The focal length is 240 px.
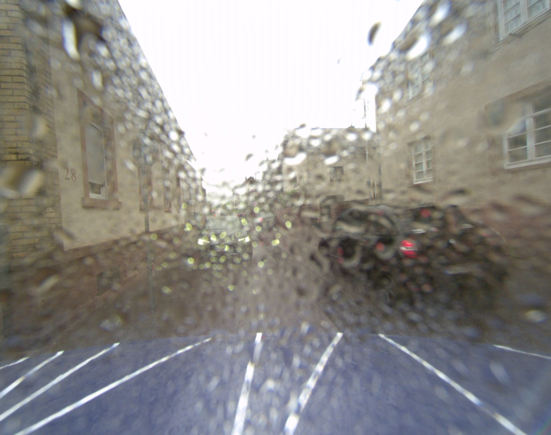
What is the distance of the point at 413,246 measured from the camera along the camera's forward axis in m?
3.15

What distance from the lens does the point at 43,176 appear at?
3.01 metres

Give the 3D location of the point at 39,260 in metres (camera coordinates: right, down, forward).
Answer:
(-3.05, 0.56, 2.88)

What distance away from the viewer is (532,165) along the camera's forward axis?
553 centimetres

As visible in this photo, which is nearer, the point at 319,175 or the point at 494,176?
the point at 494,176

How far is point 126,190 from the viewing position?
585 centimetres

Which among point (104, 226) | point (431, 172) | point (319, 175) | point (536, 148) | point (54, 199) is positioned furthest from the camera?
point (319, 175)

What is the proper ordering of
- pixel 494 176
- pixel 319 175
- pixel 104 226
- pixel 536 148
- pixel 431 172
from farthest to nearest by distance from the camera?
pixel 319 175 → pixel 431 172 → pixel 494 176 → pixel 536 148 → pixel 104 226

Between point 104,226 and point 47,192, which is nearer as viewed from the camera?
point 47,192

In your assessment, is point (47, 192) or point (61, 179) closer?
point (47, 192)

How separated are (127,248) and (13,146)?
325cm

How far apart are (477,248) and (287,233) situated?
13.2 m

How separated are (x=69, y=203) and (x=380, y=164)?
10471 millimetres

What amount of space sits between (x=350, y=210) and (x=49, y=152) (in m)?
12.1

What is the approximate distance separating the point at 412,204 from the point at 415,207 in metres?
0.13

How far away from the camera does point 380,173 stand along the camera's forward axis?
10.4 m

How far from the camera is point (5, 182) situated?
2.61 metres

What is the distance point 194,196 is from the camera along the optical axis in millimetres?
24770

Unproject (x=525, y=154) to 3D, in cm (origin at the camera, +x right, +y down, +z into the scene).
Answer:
(546, -139, 561)

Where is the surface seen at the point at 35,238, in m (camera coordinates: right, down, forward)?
(-3.08, 0.27, 2.86)

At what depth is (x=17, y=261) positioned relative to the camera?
8.72 ft

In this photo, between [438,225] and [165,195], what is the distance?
10005mm

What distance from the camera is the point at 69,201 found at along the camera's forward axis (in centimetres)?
359
